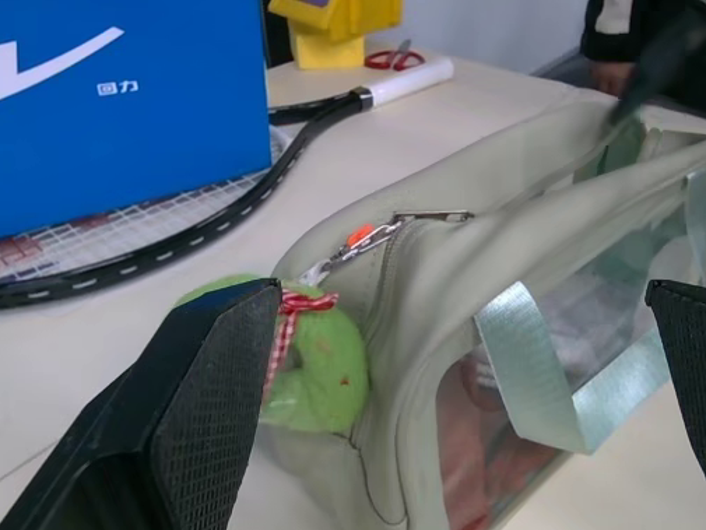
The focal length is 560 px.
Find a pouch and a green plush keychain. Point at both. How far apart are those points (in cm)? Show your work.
Pouch: pixel (492, 288), depth ~ 17.5 cm
Green plush keychain: pixel (315, 393), depth ~ 18.1 cm
Offset across the image ~ 6.7 cm
Depth offset = 18.1 - 17.5 = 0.6 cm
Total distance = sqrt(offset across the image**2 + depth offset**2) = sqrt(6.7**2 + 0.6**2) = 6.7 cm
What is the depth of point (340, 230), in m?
0.198
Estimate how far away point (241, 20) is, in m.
0.439
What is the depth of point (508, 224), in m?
0.186
